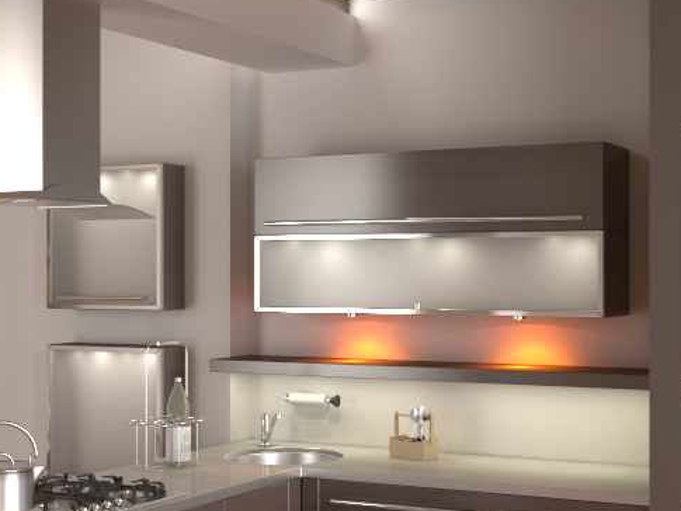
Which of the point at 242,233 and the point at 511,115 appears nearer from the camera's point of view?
the point at 511,115

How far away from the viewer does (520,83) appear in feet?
15.3

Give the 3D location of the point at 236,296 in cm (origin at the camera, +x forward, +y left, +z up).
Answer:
(515, 43, -17)

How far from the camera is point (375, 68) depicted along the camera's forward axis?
4.97 meters

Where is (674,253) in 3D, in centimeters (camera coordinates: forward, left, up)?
(379, -103, 1)

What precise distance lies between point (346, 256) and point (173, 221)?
0.86m

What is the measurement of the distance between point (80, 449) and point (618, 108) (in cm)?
261

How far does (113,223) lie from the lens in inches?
205

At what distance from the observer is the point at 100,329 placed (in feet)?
17.8

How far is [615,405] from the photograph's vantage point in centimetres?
448

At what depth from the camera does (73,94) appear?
3.64 meters

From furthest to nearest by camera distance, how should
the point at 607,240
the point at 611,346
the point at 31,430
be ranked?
the point at 31,430 → the point at 611,346 → the point at 607,240

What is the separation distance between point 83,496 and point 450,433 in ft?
5.10

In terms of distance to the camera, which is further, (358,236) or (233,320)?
(233,320)

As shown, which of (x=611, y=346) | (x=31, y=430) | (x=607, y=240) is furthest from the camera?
(x=31, y=430)

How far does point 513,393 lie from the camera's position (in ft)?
15.3

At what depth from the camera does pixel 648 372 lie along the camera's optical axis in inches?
167

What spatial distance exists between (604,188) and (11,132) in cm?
193

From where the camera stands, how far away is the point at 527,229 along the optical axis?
4.32 metres

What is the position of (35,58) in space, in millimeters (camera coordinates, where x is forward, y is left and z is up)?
(3542, 855, 554)

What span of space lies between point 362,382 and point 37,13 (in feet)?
6.85

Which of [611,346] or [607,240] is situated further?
[611,346]

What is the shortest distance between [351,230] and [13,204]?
4.52ft
